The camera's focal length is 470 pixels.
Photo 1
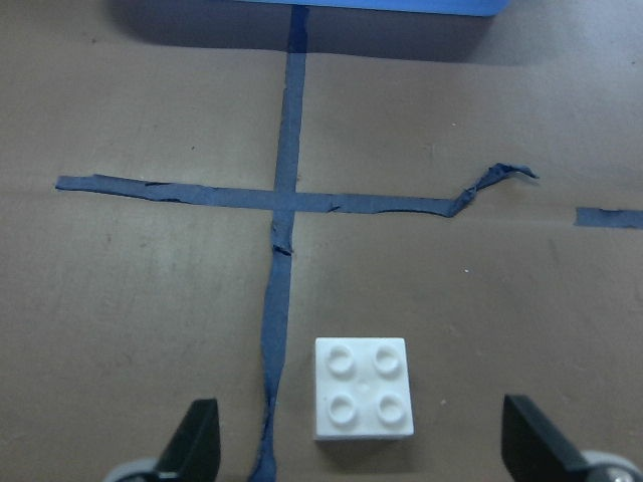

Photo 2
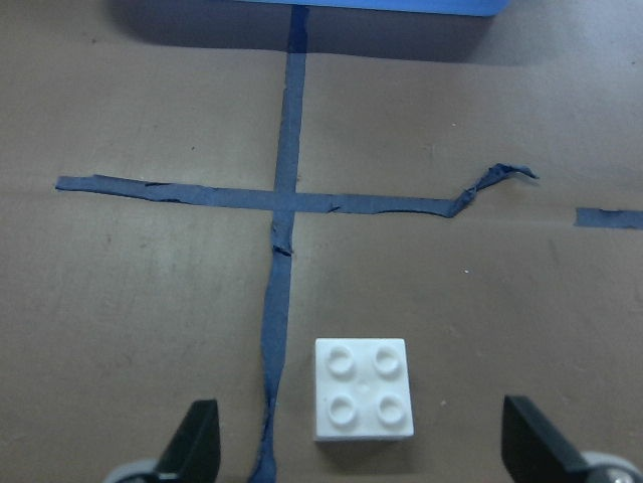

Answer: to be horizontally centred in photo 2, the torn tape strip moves left.
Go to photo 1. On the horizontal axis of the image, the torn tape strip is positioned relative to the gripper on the right.
